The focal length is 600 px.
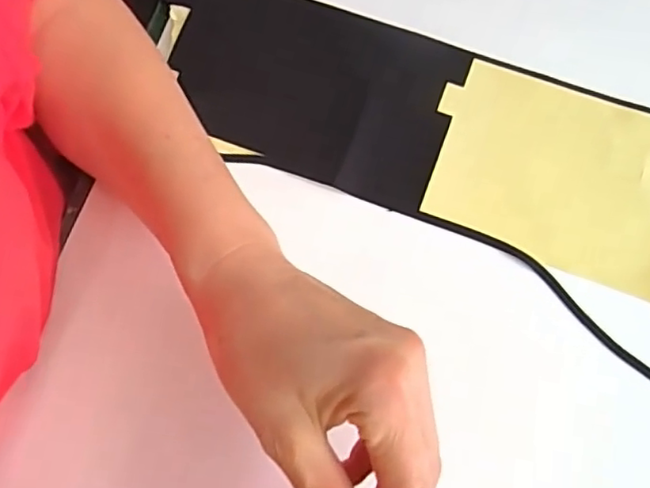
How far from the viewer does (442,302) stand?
0.341 m

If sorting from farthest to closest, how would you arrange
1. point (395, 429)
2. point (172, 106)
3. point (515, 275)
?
1. point (515, 275)
2. point (172, 106)
3. point (395, 429)

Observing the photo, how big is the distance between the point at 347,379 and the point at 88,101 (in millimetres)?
180

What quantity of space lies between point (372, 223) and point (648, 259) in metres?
0.152

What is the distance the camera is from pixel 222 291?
0.240 metres

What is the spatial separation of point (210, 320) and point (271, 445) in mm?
54

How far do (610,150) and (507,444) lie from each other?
177 millimetres

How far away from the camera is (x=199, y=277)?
0.246 meters

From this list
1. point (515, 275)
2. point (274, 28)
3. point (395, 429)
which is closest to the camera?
point (395, 429)

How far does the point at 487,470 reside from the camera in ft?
1.107

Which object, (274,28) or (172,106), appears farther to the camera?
(274,28)

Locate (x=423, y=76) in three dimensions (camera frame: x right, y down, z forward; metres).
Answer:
(0.058, -0.099, 0.351)

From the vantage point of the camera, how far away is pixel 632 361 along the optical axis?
31.0cm

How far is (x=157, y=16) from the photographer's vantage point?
364 mm

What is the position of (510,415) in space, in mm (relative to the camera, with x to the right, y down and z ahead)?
(104, 96, 334)

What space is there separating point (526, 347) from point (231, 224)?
0.179m

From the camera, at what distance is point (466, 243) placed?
0.329 m

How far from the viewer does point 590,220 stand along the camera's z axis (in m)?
0.331

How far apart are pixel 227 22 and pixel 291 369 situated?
23.2 centimetres

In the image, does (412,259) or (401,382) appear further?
(412,259)

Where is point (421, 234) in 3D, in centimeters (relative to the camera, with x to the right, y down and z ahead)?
(5.4, -0.5, 33.3)

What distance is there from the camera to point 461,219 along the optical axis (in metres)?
0.328
